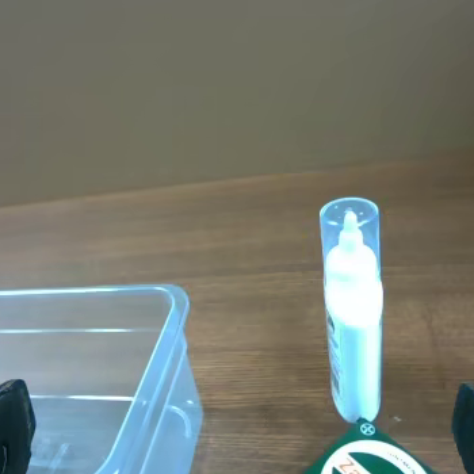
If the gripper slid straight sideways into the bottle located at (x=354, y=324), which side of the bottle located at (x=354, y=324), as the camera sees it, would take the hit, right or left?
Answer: left
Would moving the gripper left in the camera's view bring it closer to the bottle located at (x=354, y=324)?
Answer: no
